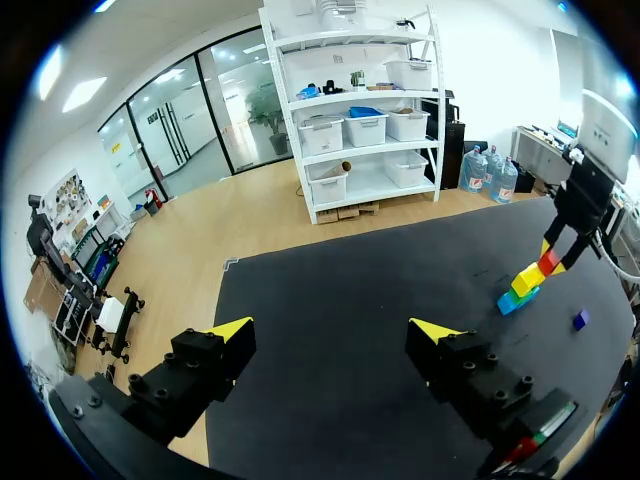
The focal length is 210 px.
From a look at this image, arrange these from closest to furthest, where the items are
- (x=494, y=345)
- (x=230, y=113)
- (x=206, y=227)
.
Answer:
(x=494, y=345) → (x=206, y=227) → (x=230, y=113)

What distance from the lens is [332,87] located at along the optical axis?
4.014 feet

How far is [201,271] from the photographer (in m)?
1.546

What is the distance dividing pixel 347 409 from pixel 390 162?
176.1cm

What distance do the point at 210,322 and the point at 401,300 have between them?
132.7 cm

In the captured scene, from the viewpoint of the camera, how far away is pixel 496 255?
361mm

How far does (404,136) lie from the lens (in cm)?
134.1

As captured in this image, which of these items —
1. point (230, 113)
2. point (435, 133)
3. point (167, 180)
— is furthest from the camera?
point (167, 180)

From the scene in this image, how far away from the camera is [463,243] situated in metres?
0.405

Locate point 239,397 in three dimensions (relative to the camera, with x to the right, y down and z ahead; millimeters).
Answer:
(-141, 240, 243)

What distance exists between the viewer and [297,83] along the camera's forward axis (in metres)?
1.332

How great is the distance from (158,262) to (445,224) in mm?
2503

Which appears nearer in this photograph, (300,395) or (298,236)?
(300,395)

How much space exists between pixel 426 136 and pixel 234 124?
8.344 ft

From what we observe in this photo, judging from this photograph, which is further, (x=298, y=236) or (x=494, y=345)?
(x=298, y=236)

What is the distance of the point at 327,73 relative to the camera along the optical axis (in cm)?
130.0

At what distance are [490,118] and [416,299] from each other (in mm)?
2548

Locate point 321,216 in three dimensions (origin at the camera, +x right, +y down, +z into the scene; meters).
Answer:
(-0.068, -0.231, 1.738)

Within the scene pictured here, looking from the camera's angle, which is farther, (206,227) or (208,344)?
(206,227)

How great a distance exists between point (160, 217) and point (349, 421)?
3596 millimetres

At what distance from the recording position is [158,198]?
2.747 meters

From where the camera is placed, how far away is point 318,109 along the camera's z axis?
1483 millimetres

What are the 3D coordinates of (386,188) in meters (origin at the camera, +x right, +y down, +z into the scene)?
(0.474, -0.466, 1.672)
